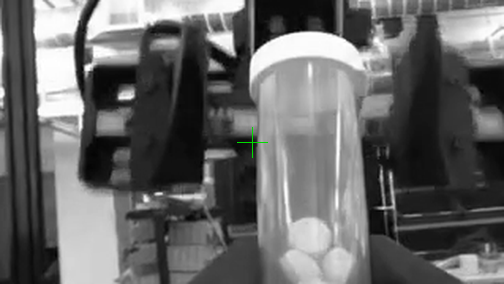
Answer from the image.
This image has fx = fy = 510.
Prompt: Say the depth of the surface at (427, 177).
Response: Its depth is about 0.189 m.

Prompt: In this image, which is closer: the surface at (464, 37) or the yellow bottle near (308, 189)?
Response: Closer: the yellow bottle near (308, 189)

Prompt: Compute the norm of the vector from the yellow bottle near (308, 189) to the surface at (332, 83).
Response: approx 0.026 m

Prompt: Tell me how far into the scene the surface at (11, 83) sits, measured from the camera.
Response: 0.672 m.

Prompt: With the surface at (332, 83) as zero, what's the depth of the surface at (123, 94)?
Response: It's 0.125 m farther away.

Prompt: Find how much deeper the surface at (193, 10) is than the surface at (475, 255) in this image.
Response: 1.577 m behind.

